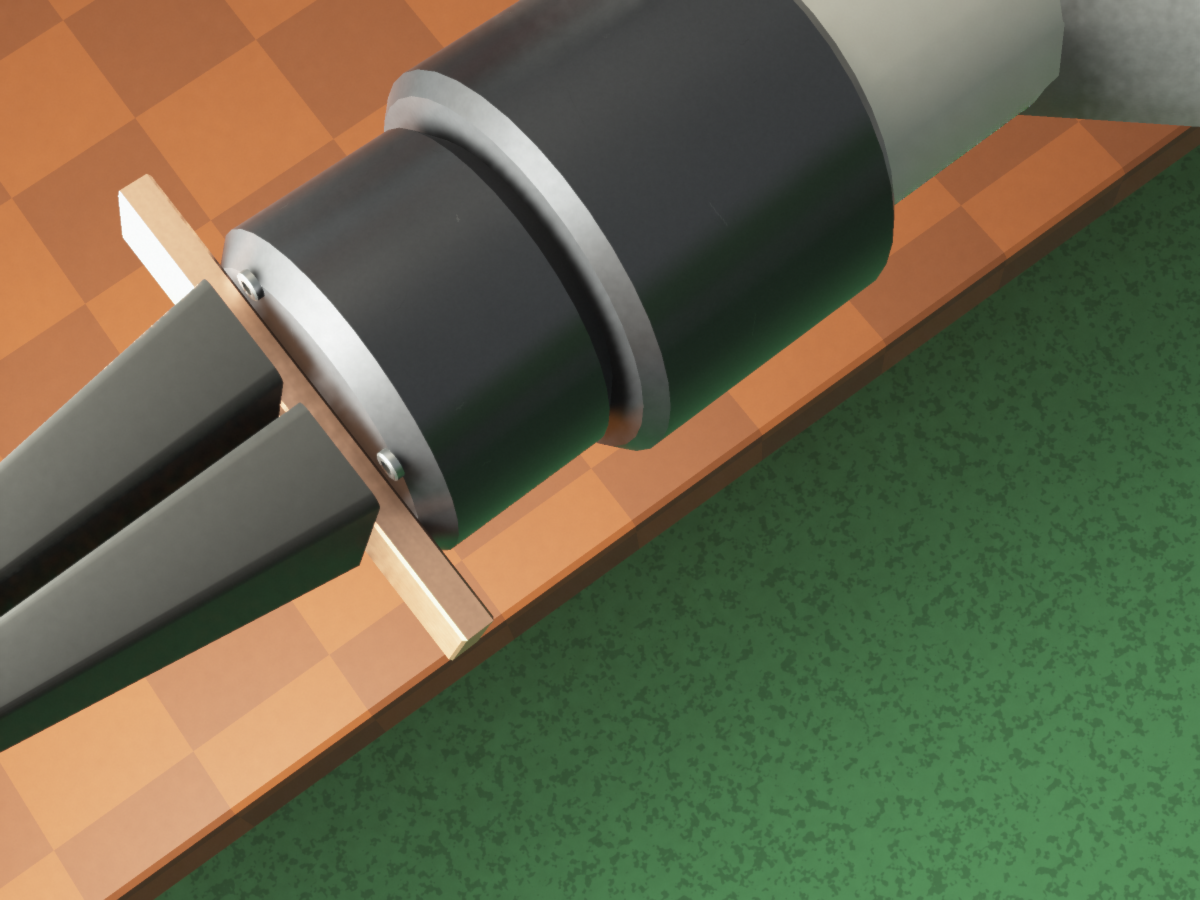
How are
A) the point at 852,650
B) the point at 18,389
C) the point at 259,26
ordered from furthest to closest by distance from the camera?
the point at 852,650 → the point at 259,26 → the point at 18,389

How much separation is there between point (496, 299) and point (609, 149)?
0.091 feet

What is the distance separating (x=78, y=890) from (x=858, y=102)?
16.95 inches

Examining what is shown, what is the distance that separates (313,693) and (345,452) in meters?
0.36

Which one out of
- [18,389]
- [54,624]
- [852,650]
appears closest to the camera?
[54,624]

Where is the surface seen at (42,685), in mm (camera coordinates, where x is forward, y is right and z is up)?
(264, -77, -33)

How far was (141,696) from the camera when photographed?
63.7 centimetres

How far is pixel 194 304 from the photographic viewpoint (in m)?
0.28

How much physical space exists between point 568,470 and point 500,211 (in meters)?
0.38

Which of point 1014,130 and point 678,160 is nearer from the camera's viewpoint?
point 678,160

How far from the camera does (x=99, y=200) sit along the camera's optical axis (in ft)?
2.31

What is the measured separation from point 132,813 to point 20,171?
247 mm

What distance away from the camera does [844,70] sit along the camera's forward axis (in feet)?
0.96

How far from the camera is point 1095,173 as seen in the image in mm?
678

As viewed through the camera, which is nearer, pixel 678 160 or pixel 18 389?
pixel 678 160

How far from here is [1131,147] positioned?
68.0cm

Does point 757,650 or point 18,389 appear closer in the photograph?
point 18,389

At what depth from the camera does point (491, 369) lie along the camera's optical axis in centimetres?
27.8

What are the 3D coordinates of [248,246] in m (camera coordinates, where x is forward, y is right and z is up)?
(0.284, -0.052, 0.030)

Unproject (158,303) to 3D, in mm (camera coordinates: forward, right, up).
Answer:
(687, -159, 53)

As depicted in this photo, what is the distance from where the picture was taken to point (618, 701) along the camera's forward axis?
1293 millimetres

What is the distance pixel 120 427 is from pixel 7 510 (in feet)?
0.06

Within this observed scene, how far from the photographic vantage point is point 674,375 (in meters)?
0.29
